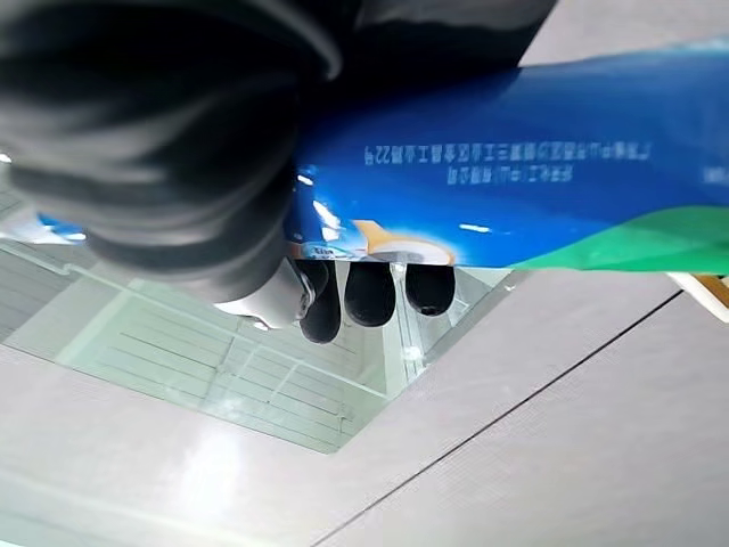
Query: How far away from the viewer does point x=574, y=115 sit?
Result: 2.5 in
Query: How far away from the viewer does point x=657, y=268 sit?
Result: 3.2 in
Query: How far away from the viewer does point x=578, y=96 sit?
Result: 2.4 in
